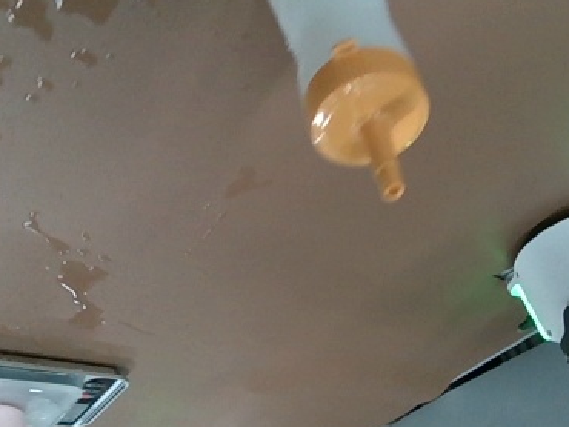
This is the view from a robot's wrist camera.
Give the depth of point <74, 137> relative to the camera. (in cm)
Maybe 45.2 cm.
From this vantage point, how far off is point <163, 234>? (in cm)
Roughly 55.4 cm from the viewpoint.
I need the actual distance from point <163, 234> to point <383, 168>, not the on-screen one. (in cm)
Around 34.0 cm.
